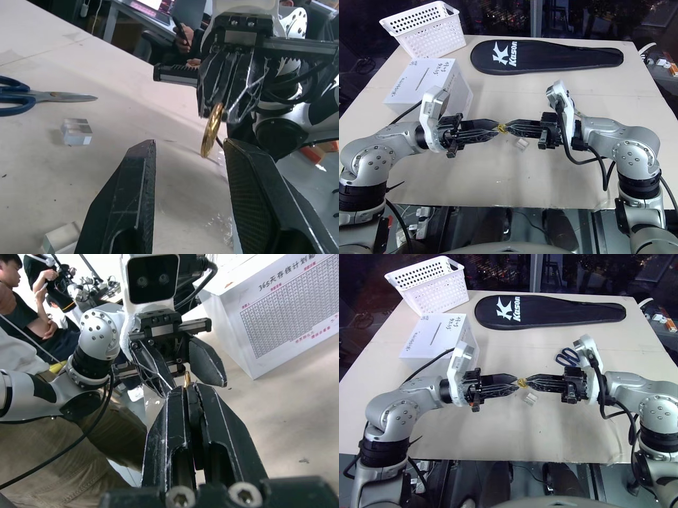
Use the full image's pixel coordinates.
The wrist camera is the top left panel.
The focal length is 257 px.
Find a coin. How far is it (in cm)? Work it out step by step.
Pixel: (211, 129)
Edges: (203, 157), (220, 103)
Span in pixels = sqrt((220 - 203)^2 + (157 - 103)^2) = 57 px
Real span: about 2.4 cm
Distance from the camera = focal length * real span / span in pixels = 257 * 2.4 / 57 = 10.8 cm
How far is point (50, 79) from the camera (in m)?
0.391
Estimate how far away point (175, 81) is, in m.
0.196
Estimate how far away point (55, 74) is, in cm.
40.8
